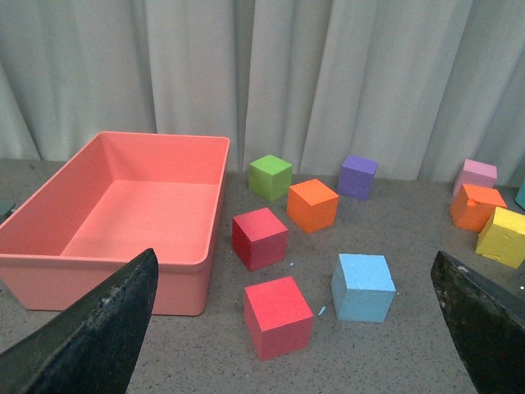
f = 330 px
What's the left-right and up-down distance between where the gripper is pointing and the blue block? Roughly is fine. right by 11 cm, down by 21 cm
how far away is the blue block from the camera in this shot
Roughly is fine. 39 cm
